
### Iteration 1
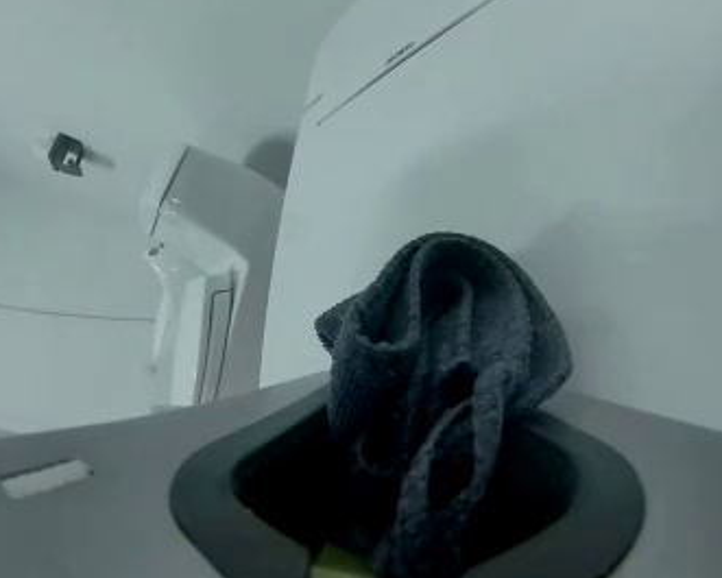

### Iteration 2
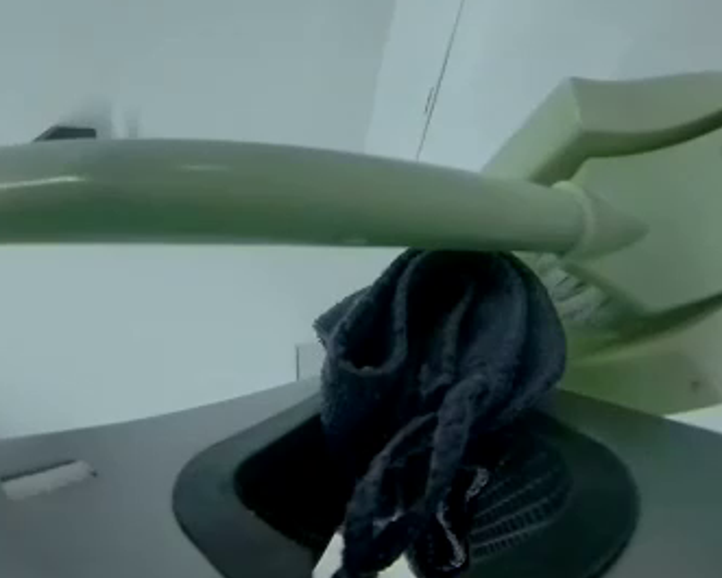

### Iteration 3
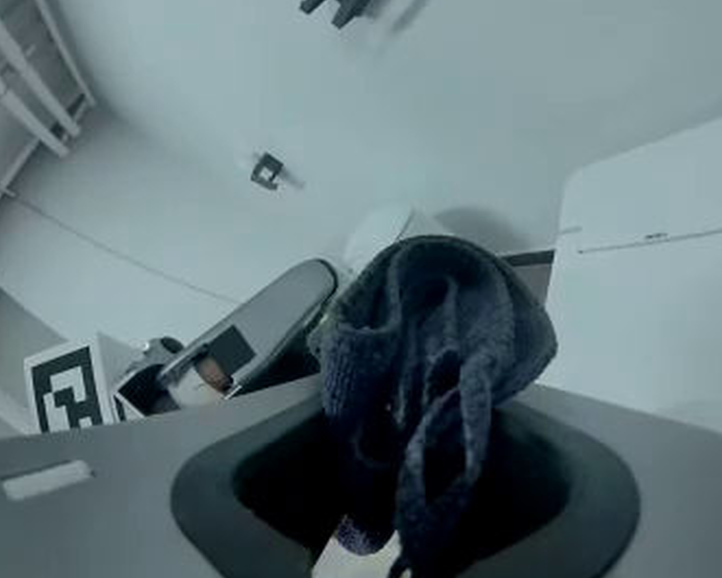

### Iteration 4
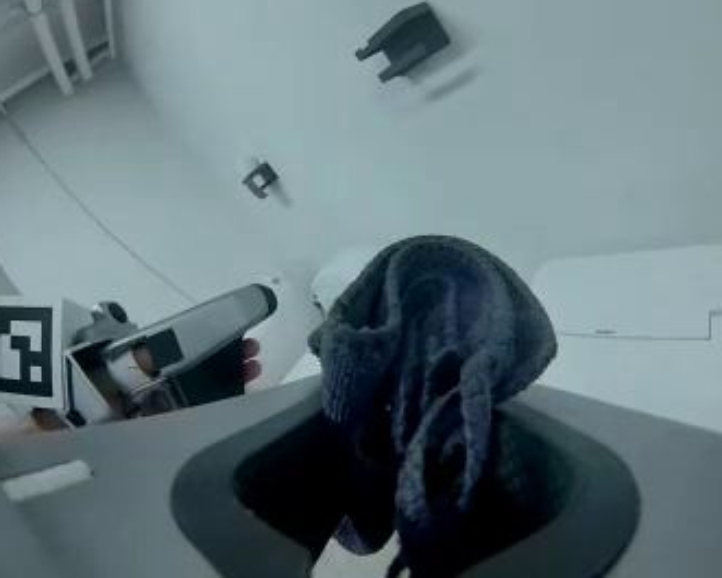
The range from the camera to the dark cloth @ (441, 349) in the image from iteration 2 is 8.6 cm.
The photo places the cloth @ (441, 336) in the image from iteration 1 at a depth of 8.9 cm.
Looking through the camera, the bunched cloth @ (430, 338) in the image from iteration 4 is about 9.1 cm away.
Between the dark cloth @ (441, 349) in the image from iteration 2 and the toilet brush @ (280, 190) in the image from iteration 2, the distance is 5.7 cm.
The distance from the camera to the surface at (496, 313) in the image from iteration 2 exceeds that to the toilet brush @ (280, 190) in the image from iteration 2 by 3.4 cm.
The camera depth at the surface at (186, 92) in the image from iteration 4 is 152.2 cm.
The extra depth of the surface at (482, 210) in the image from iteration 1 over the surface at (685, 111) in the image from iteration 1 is 7.2 cm.
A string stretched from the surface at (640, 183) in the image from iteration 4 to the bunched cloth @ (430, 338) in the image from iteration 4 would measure 68.9 cm.
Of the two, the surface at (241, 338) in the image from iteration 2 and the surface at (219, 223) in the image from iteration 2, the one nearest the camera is the surface at (219, 223) in the image from iteration 2.
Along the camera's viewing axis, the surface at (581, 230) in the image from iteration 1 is 10.3 cm out.
